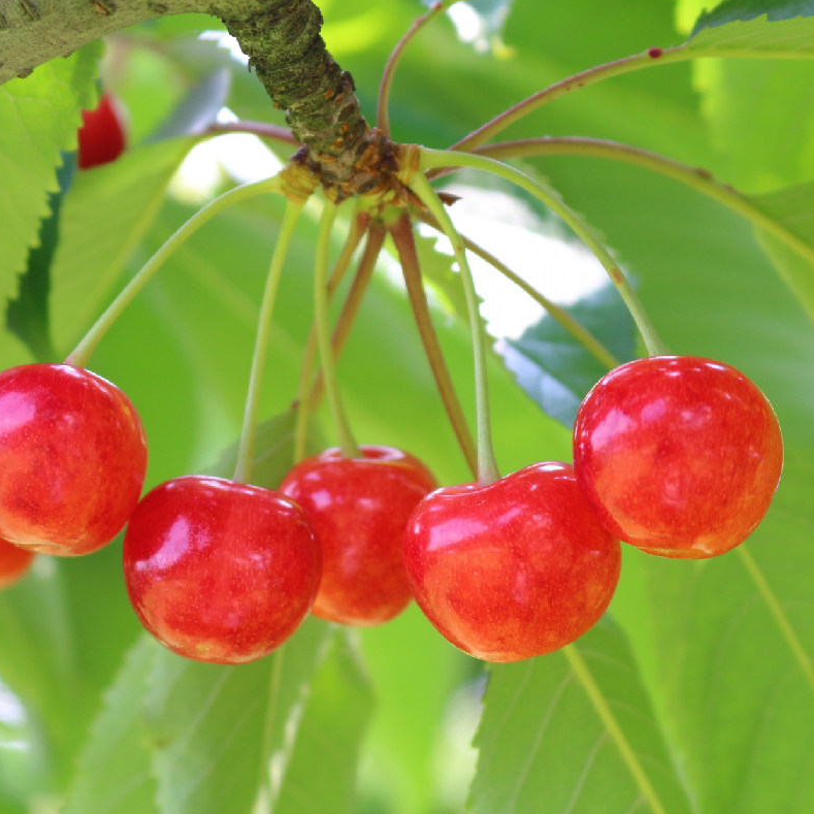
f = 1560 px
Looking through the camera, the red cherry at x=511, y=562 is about 16.3 cm away.
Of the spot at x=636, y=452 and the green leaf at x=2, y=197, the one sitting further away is the green leaf at x=2, y=197.
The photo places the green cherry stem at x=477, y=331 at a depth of 17.9 cm.
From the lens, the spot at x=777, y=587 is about 23.0 cm away.
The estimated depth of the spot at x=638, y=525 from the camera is 16.0 cm.
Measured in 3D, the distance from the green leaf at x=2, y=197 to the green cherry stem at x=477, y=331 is 6.5 cm.
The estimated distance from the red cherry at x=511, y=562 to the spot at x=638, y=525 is 1.4 cm.
